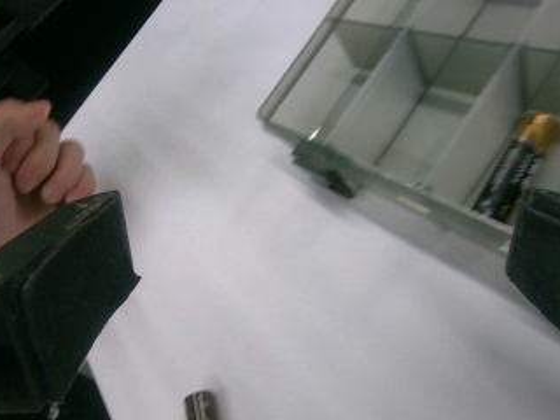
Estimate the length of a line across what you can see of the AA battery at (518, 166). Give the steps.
Actual size ≈ 1.2 cm
Opposite edges: (503, 156), (531, 174)
Size in the image = √((531 - 503)² + (174 - 156)²) = 33 px
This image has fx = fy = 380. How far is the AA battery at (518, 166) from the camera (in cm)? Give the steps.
Distance from the camera = focal length × actual size / size in the image = 380 × 1.2 / 33 = 13.8 cm
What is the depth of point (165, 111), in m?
0.325
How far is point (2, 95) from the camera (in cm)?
23.0
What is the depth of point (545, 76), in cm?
14.0
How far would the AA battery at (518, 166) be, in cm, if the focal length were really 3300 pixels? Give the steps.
Distance from the camera = focal length × actual size / size in the image = 3300 × 1.2 / 33 = 120.0 cm
